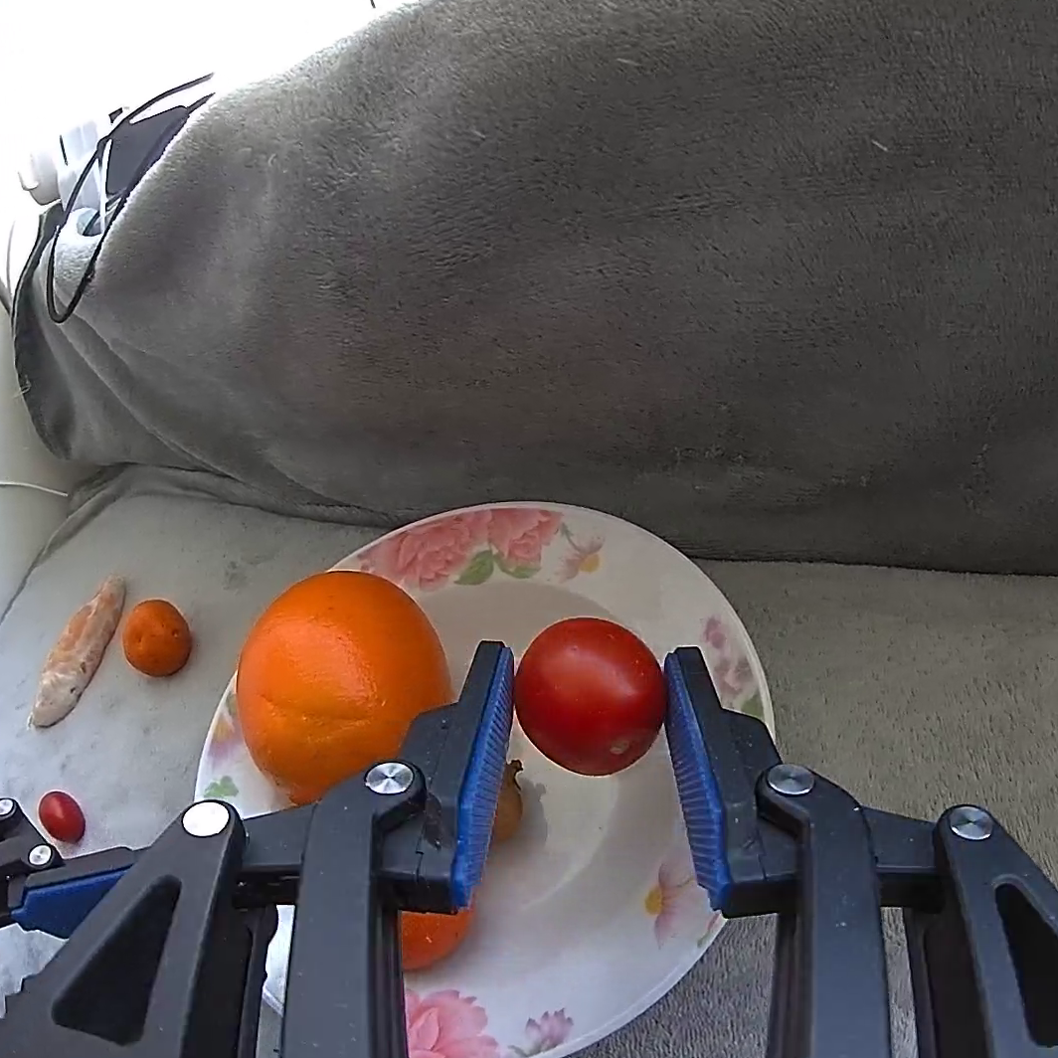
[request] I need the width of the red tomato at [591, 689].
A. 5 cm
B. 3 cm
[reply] B
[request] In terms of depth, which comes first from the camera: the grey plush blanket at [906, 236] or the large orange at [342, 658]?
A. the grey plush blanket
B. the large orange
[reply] A
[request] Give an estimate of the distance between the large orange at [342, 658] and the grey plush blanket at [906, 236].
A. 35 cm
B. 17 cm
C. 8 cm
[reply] B
